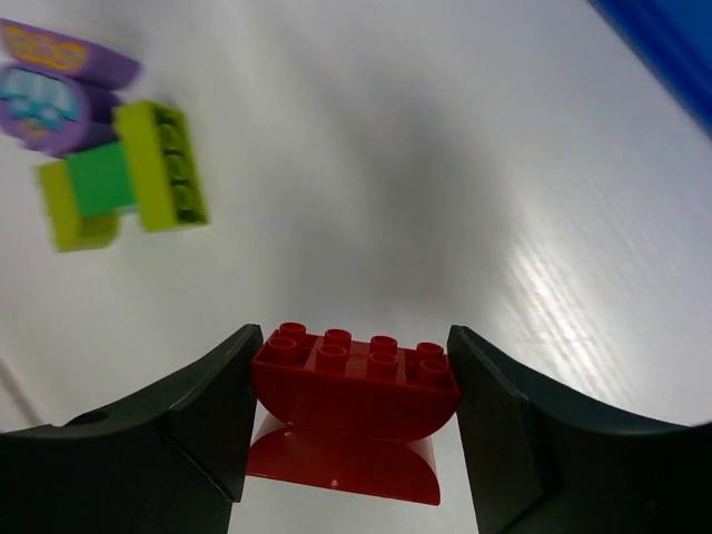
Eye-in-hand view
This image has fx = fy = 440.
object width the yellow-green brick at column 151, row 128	0.033 metres
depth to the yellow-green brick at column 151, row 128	0.214 metres
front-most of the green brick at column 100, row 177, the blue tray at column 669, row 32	the blue tray
